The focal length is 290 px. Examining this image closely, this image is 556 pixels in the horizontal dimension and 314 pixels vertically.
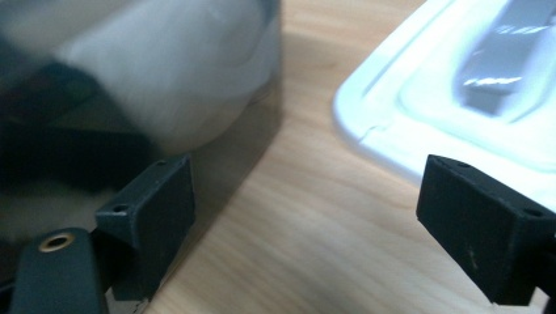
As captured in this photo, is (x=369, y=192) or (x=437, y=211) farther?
(x=369, y=192)

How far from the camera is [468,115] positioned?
0.556 ft

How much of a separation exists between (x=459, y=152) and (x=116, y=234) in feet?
0.568

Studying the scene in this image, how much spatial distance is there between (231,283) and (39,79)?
11.2cm

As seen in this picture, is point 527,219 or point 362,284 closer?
point 527,219

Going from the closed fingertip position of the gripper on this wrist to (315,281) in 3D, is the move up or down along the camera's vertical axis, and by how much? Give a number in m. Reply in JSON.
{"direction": "down", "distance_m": 0.053}

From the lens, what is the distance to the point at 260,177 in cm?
17.5

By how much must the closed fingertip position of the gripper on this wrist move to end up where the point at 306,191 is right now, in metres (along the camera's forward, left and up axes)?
(0.052, -0.008, -0.014)

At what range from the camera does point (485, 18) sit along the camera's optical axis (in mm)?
230

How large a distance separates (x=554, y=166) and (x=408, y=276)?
10.5 centimetres

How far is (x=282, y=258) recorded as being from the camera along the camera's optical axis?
143mm

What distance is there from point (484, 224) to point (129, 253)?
8.4 centimetres

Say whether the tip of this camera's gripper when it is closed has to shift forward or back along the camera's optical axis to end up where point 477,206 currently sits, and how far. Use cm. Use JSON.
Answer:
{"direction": "back", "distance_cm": 4.2}

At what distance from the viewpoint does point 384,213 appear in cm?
15.1

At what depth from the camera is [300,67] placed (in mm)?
234

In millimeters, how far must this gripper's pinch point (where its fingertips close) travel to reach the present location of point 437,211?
49

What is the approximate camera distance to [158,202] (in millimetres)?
71

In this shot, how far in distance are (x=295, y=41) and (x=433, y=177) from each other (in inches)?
8.14

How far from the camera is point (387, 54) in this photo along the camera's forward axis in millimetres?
214

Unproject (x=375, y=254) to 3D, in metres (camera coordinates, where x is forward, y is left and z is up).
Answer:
(0.139, -0.048, -0.048)

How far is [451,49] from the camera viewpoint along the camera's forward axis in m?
0.212

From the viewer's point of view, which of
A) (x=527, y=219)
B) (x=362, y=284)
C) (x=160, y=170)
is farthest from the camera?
(x=362, y=284)

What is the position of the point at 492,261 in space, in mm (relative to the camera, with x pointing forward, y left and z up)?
(67, -51, -25)

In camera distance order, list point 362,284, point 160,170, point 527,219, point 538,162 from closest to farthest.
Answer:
point 527,219 < point 160,170 < point 362,284 < point 538,162

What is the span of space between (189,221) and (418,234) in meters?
0.114

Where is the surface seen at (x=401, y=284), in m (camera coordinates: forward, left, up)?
(0.130, -0.057, -0.059)

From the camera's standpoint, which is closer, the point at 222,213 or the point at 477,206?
the point at 477,206
